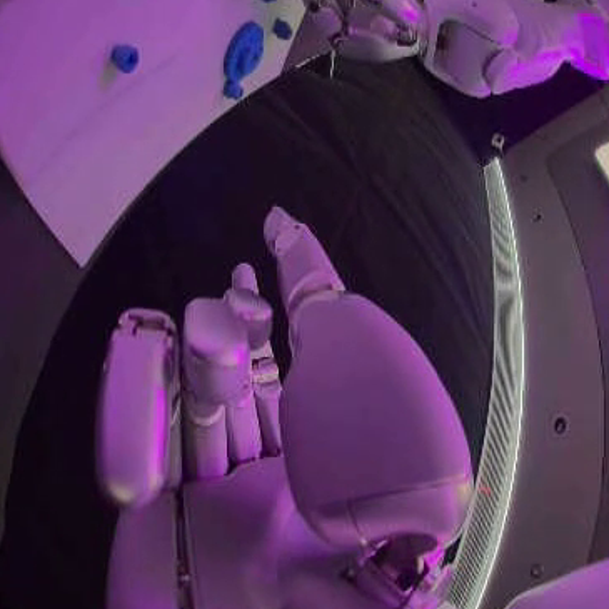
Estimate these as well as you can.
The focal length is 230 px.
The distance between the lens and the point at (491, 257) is 1.377 m.
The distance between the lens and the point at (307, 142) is 0.762 m.
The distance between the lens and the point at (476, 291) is 1.115 m.
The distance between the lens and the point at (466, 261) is 1.125 m.
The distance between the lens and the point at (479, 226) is 1.386 m.
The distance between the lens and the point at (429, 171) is 1.166 m.
